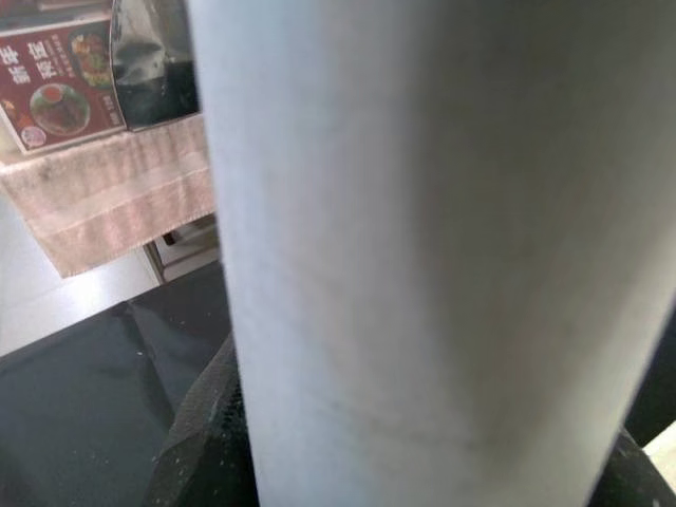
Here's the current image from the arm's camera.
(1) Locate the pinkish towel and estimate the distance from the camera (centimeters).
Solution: (107,190), 75.1 cm
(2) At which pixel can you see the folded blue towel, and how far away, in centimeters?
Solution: This image doesn't seem to have a folded blue towel in it.
